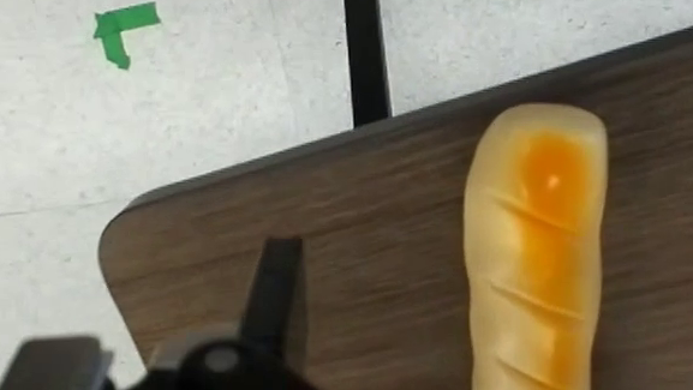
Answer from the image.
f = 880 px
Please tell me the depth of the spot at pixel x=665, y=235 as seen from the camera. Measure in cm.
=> 22.6 centimeters
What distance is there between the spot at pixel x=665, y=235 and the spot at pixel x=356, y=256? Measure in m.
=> 0.083 meters
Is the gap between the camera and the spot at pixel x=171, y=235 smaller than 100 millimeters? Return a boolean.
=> false
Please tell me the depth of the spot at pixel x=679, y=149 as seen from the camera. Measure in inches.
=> 8.6 inches
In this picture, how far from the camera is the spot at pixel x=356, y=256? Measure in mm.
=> 246 millimeters
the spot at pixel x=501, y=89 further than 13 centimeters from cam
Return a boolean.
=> true
